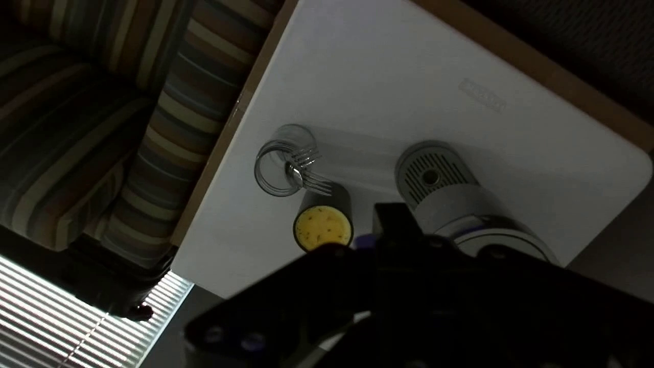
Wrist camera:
In the comparison between the coffee maker at [449, 202] and pixel [146, 277], the closer to the camera is the coffee maker at [449, 202].
The range from the camera to pixel [191, 316] is 118.6cm.
The distance between the lens and pixel [384, 200] is 65.1cm.
Between pixel [458, 129] and pixel [180, 309], the one that lies farther from the camera is pixel [180, 309].
Relative to the camera, pixel [435, 150] sits at a depth of 59.7cm.
From the look of it, pixel [391, 149] is 61.6cm from the camera.
